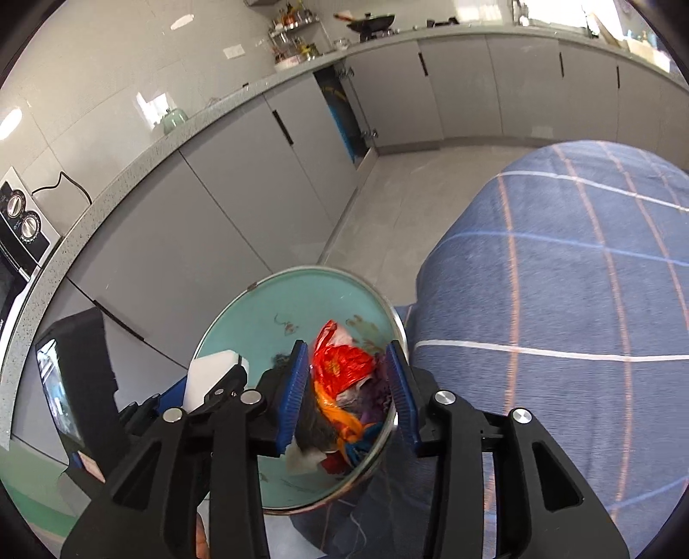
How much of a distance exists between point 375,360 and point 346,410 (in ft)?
0.197

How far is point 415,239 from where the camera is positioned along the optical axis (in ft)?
3.533

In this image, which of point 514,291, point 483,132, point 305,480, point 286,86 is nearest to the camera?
point 514,291

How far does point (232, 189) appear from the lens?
66.6 cm

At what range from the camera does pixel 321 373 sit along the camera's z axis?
0.260 meters

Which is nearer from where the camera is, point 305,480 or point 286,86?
point 305,480

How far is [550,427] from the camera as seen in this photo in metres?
0.090

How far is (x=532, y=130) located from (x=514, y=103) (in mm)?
207

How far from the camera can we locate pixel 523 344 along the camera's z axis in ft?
0.406

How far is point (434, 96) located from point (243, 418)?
1662mm

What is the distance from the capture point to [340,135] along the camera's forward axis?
1.167 metres

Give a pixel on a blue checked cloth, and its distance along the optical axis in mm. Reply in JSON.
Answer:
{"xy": [560, 301], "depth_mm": 129}

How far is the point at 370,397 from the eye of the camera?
0.837ft

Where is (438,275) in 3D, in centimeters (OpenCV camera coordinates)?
(6.7, -0.5, 18.5)

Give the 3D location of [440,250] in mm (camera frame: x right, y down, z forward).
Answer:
(77, -26, 204)

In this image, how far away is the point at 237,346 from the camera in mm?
280

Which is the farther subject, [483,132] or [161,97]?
[483,132]

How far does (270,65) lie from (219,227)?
5.082ft
